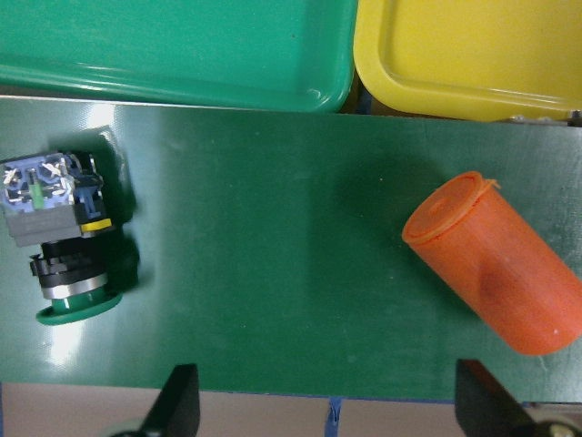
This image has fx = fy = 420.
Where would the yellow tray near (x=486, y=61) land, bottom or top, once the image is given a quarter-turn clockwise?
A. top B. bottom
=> B. bottom
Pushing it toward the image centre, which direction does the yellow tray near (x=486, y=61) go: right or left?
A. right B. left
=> B. left
